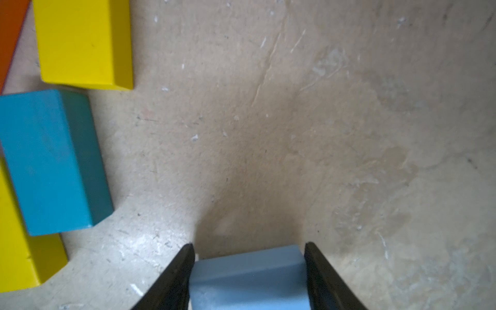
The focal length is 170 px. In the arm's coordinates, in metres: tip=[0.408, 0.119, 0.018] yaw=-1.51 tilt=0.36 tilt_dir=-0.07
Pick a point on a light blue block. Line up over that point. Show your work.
Light blue block: at (248, 279)
Spot straight below the gripper: (247, 253)
Offset right in the image ≈ 0.000 m
Offset up in the image ≈ -0.004 m
Image right, in the arm's axes = (cos(yaw), sin(yaw)) = (cos(-1.51), sin(-1.51)) = (0.061, -0.998)
Image up, in the arm's axes = (-sin(yaw), cos(yaw)) = (0.998, 0.061)
Move = offset right * image right + offset up * image up = 0.000 * (0.061, -0.998) + (-0.004) * (0.998, 0.061) = (-0.004, 0.000) m
Target = tip + move = (0.408, 0.119) + (-0.004, 0.000) = (0.404, 0.119) m
Distance to move = sqrt((-0.004)^2 + 0.000^2) = 0.004 m
Already lined up (within 0.02 m)? 0.004 < 0.02, so yes
